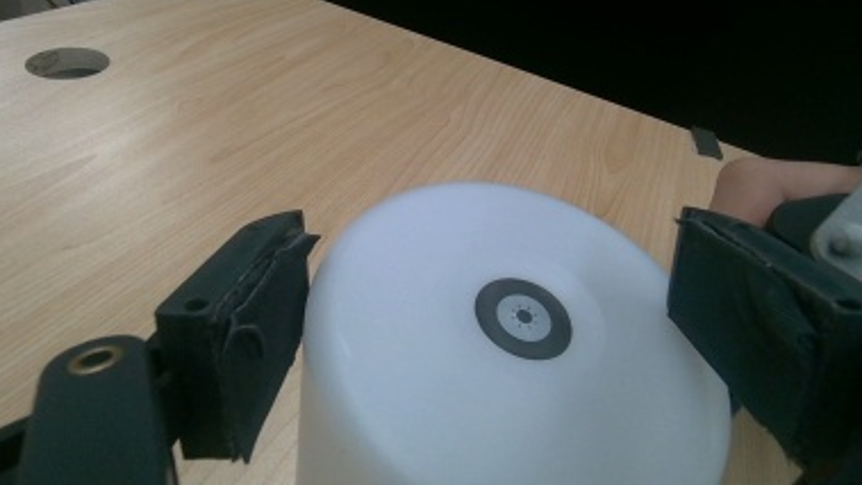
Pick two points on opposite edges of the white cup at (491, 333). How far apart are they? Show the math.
True size ≈ 6.8 cm
Endpoints: (305, 333), (681, 333)
Apparent size = 681 - 305 = 376 px
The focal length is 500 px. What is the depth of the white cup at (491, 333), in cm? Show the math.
Depth = focal length · true size / apparent size = 500 · 6.8 / 376 = 9.0 cm
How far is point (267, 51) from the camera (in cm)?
41.5
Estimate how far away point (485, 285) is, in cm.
9.2
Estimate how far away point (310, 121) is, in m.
0.347
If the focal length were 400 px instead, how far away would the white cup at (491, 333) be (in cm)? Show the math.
Depth = focal length · true size / apparent size = 400 · 6.8 / 376 = 7.2 cm
